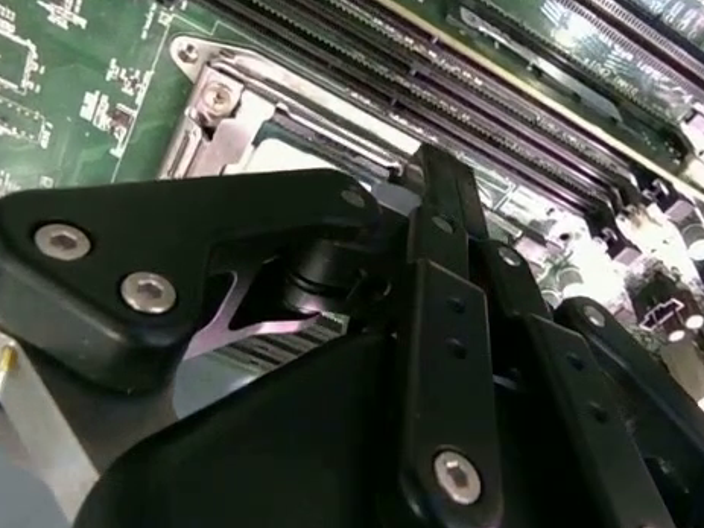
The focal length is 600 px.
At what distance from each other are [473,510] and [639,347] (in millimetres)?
69

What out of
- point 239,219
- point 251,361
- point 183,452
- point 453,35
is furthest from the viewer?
point 251,361

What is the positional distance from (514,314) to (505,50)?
63mm

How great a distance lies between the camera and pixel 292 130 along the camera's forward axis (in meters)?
0.171

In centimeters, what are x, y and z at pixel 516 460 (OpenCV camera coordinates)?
(2.2, 2.6, 8.2)

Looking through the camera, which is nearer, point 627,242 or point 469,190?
point 469,190

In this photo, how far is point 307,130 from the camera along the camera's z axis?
0.562ft

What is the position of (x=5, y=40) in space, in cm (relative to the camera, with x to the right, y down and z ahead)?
(-9.5, -6.1, 16.6)

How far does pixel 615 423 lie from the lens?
84 mm

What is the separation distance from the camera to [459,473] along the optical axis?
0.066 m

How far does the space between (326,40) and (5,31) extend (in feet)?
0.289

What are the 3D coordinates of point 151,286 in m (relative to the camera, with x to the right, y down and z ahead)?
(-0.025, 0.003, 0.078)

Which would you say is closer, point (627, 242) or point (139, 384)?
point (139, 384)

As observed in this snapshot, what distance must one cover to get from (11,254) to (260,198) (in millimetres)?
40

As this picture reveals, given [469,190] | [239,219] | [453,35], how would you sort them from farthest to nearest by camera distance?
[469,190] → [453,35] → [239,219]

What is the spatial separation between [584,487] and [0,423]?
7.7 centimetres

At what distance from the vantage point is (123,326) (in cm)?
7.2

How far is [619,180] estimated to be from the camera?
0.170 metres

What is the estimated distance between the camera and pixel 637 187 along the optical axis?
0.557ft

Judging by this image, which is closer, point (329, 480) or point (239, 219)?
point (329, 480)

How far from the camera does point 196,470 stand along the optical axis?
63 millimetres

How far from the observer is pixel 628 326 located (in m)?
0.216

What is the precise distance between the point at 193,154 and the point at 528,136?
97 millimetres
